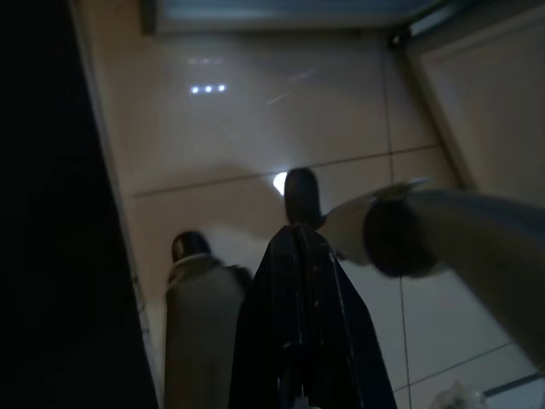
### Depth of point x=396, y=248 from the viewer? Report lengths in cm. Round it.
I'd say 31 centimeters.

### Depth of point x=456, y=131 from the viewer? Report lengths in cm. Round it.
I'd say 68 centimeters.

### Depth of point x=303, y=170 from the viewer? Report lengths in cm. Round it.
I'd say 66 centimeters.

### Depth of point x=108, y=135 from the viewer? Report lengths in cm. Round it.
I'd say 52 centimeters.

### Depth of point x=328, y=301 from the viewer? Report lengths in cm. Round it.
I'd say 7 centimeters.

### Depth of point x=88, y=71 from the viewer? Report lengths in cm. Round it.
I'd say 50 centimeters.

